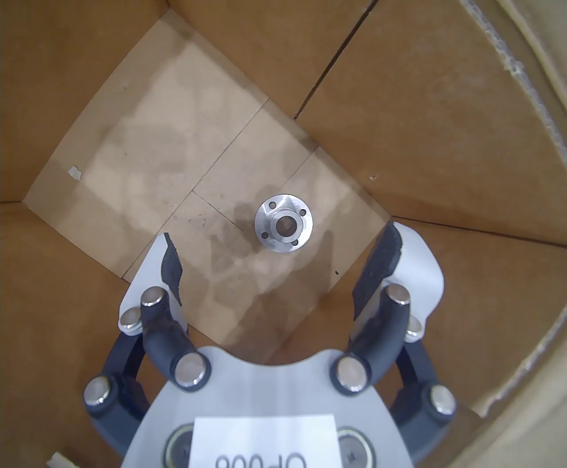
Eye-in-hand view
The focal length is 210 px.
the metal flange located at column 283, row 224 minus point column 440, row 165 depth ... 9.2 cm.
point column 493, row 79 camera depth ... 6.2 cm.
point-to-point distance the metal flange located at column 283, row 224–point column 440, row 165 ... 12.9 cm.
point column 202, row 153 distance from point column 490, row 195 ... 20.7 cm.
